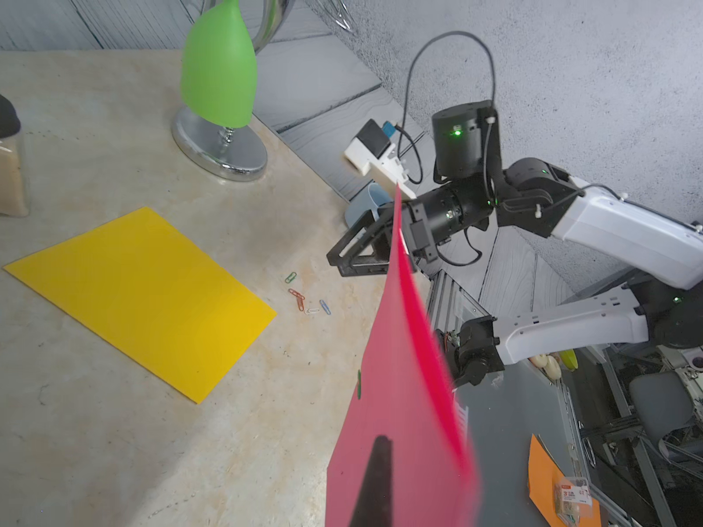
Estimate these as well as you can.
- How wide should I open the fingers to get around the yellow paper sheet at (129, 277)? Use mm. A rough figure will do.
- Approx. 146mm.
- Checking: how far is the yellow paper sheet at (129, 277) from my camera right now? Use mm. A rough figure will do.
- Approx. 329mm.
